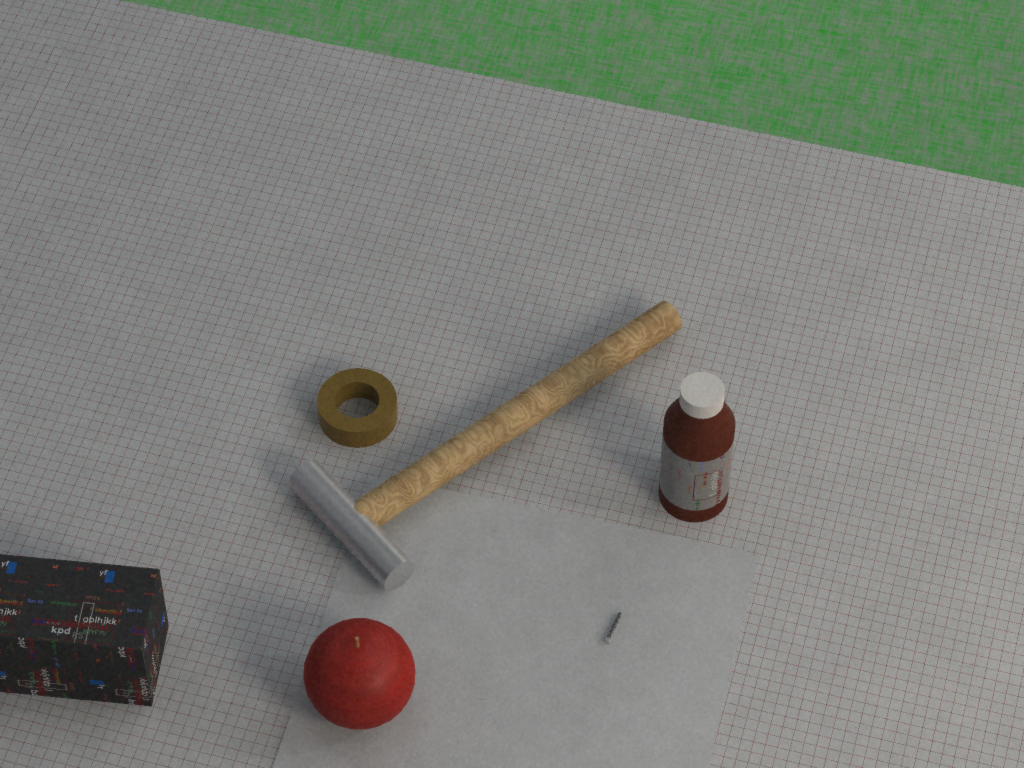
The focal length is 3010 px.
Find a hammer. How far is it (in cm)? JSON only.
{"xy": [467, 449], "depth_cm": 212.2}
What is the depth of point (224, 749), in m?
2.005
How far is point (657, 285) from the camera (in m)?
2.243
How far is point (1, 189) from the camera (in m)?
2.298
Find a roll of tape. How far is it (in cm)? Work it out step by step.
Pixel: (362, 426)
Edges: (318, 408), (396, 408)
Span in the image = 396 - 318 = 78 px
Actual span ~ 5.6 cm
Distance from the camera = focal length * actual span / span in the image = 3010 * 5.6 / 78 = 216.1 cm
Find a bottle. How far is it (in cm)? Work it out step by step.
Pixel: (697, 450)
Edges: (662, 443), (732, 450)
Span in the image = sqrt((732 - 662)**2 + (450 - 443)**2) = 70 px
Actual span ~ 4.8 cm
Distance from the camera = focal length * actual span / span in the image = 3010 * 4.8 / 70 = 206.4 cm
